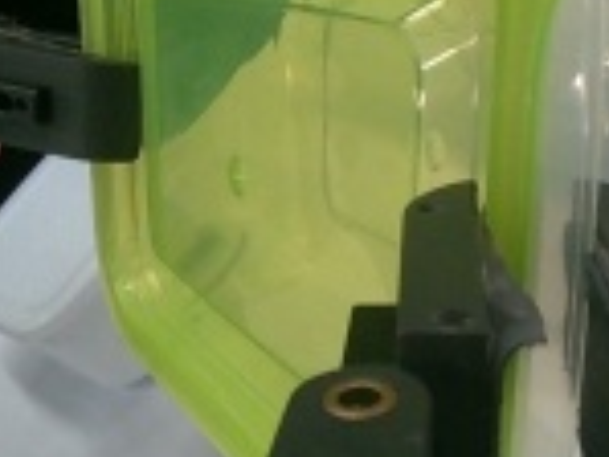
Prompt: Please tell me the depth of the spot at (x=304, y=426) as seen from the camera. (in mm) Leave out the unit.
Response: 68

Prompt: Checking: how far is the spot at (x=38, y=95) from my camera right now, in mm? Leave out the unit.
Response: 214

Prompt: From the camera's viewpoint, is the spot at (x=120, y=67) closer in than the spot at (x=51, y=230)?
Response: yes

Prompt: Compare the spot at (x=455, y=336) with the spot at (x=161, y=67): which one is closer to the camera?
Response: spot at (x=455, y=336)

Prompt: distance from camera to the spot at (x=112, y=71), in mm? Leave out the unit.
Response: 216

